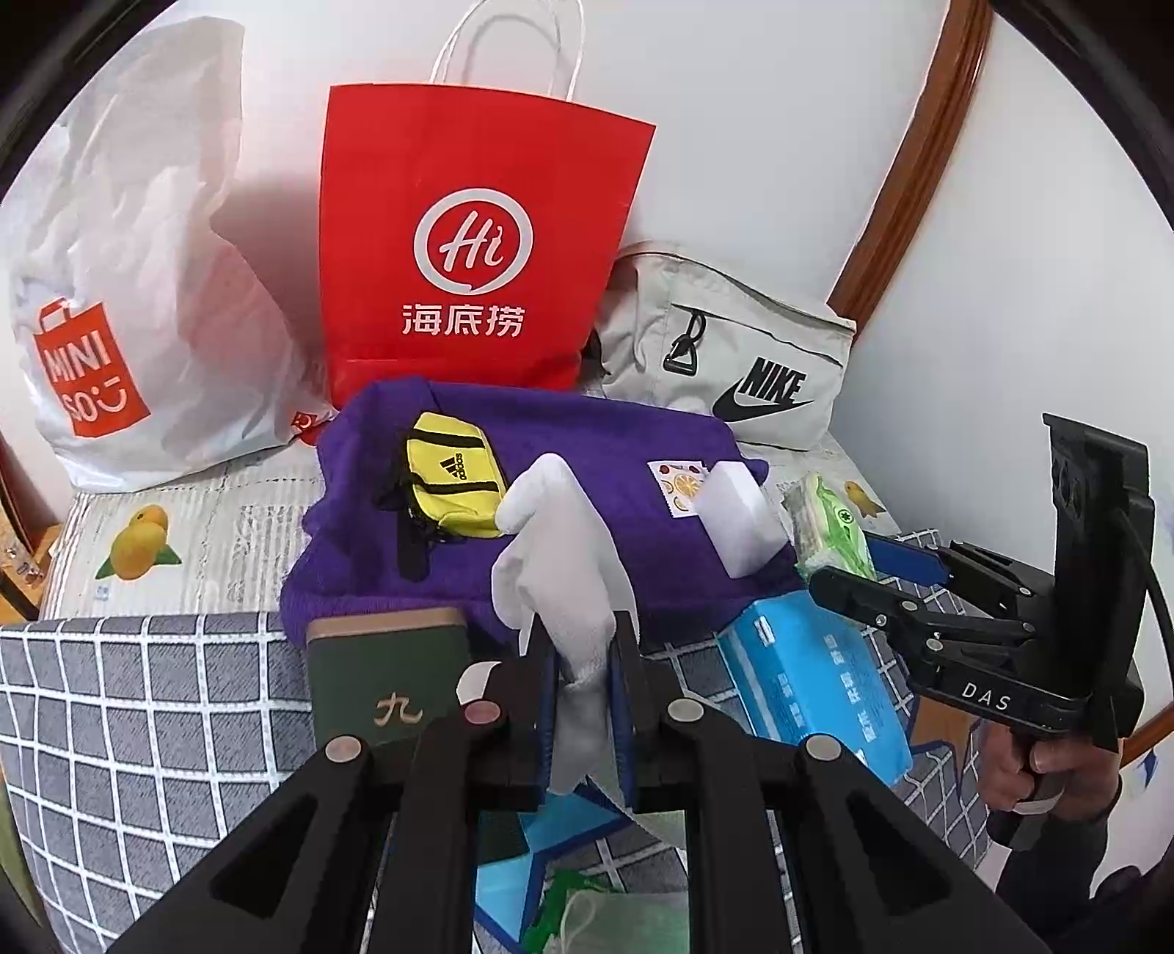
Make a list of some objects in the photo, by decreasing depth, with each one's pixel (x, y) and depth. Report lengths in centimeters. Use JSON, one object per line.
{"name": "white waist bag", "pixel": [676, 330], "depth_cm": 39.8}
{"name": "white sponge", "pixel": [744, 528], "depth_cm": 32.6}
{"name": "yellow mini bag", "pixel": [455, 484], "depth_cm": 29.4}
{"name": "red paper bag", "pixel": [468, 234], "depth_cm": 26.7}
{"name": "blue tissue pack", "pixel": [800, 669], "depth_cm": 23.9}
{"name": "purple towel", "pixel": [348, 565], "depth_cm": 22.1}
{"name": "dark green box", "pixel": [376, 679], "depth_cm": 17.1}

